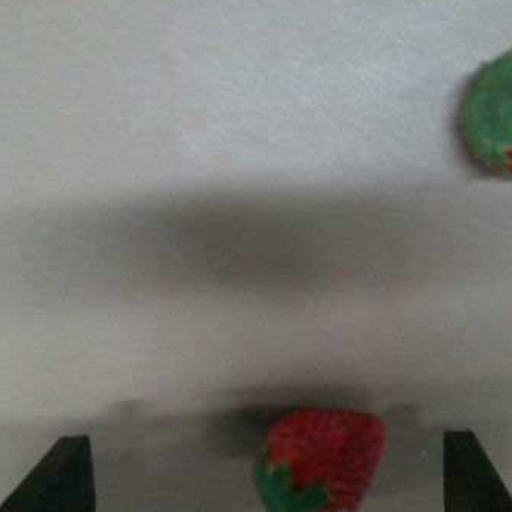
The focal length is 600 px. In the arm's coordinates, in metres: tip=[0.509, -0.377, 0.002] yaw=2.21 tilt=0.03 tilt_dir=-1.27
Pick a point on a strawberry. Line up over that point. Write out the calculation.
Strawberry: pixel (321, 464)
Going straight down, the gripper lands at: (269, 447)
Offset right in the picture ≈ 0.015 m
Offset up in the picture ≈ 0.001 m
Picture right, in the arm's axes = (cos(yaw), sin(yaw)) = (cos(2.21), sin(2.21)) = (-0.597, 0.803)
Picture up, in the arm's axes = (-sin(yaw), cos(yaw)) = (-0.803, -0.597)
Move = offset right × picture right + offset up × picture up = 0.015 × (-0.597, 0.803) + 0.001 × (-0.803, -0.597) = (-0.010, 0.011) m
New position = tip + move = (0.509, -0.377) + (-0.010, 0.011) = (0.499, -0.366) m
Distance to move = √((-0.010)² + 0.011²) = 0.015 m
Already lined up (within 0.02 m)? 0.015 < 0.02, so yes
